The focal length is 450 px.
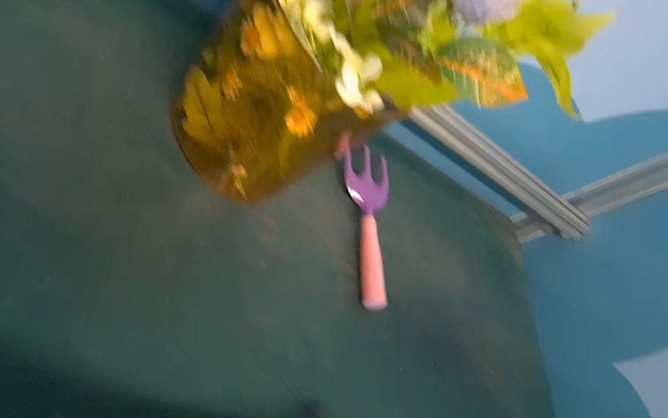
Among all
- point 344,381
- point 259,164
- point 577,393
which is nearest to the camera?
point 259,164

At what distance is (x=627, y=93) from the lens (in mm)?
719

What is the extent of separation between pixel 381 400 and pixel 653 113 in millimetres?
581

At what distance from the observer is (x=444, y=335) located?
23.54 inches

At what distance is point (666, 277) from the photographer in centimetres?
75.2

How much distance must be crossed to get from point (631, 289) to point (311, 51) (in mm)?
699

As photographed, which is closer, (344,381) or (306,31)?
(306,31)

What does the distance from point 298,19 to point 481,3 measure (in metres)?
0.104

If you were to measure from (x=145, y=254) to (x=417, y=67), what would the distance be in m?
0.232

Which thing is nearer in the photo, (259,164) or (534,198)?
(259,164)

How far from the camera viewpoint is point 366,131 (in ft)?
1.201

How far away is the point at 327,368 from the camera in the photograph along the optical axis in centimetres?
43.3

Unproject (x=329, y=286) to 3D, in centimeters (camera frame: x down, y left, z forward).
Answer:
(7.7, 0.7, 47.5)

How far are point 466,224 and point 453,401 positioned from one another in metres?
0.272

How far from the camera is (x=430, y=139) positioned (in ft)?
2.250

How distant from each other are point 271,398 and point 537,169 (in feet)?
2.117

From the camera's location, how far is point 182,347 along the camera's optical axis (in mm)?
333

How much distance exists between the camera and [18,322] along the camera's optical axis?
257 mm

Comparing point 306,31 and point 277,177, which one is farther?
point 277,177

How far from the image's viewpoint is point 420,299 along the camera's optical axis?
23.04 inches

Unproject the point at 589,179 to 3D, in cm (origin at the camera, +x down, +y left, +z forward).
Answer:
(-4.4, -43.1, 87.6)

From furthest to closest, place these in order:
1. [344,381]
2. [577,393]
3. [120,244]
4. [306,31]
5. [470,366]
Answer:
1. [577,393]
2. [470,366]
3. [344,381]
4. [120,244]
5. [306,31]

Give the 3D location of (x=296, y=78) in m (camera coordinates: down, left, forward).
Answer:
(-0.081, 0.028, 0.312)
